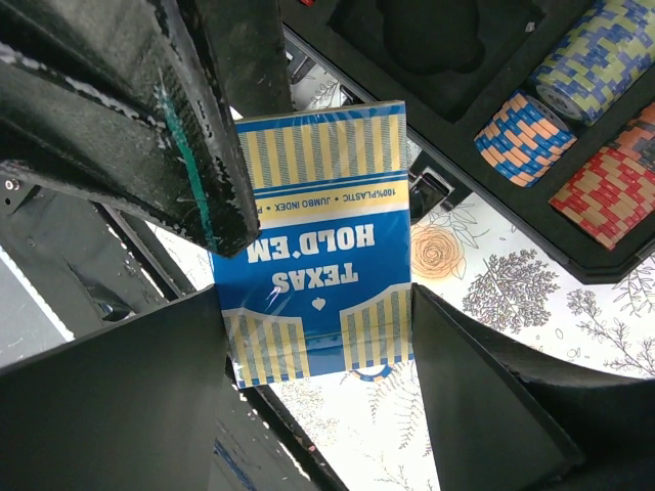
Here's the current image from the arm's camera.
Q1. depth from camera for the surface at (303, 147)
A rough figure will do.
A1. The camera sees the surface at (303, 147) at a depth of 116 millimeters.

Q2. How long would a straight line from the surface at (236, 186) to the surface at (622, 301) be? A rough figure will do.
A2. As the crow flies, the surface at (236, 186) to the surface at (622, 301) is 280 millimeters.

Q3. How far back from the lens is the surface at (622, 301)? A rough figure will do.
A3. From the viewpoint of this photo, the surface at (622, 301) is 259 millimeters away.

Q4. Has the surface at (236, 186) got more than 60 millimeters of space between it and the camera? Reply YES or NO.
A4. YES

